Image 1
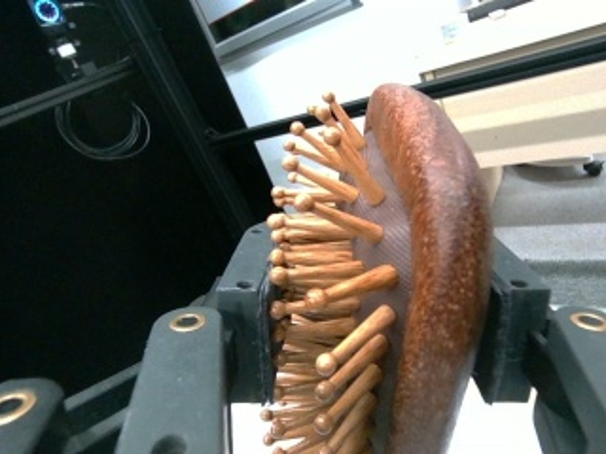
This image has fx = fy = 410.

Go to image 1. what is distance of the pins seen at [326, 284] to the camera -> 3.4 inches.
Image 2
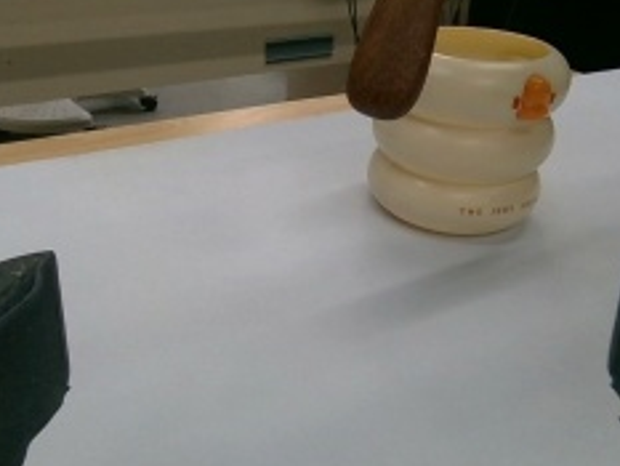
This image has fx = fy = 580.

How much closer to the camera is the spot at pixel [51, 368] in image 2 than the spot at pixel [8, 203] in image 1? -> 41.9 inches.
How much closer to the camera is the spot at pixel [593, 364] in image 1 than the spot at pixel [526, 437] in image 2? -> 6.2 inches.
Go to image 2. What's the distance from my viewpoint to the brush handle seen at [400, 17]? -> 8.7 inches.
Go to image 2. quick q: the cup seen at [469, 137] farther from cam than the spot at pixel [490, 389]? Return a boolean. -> True
